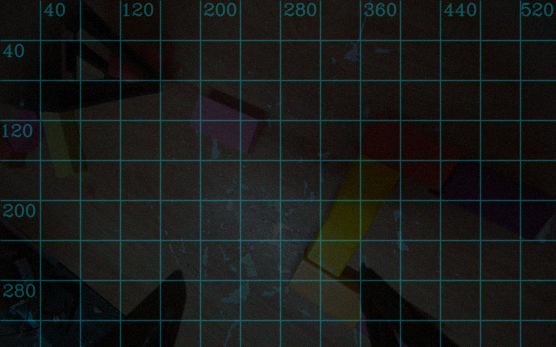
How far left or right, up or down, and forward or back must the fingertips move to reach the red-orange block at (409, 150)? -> 9.6 cm to the right, 3.8 cm up and 6.6 cm forward, relative to the hand.
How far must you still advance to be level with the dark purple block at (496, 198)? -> 4.4 cm forward.
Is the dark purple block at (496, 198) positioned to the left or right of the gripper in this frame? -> right
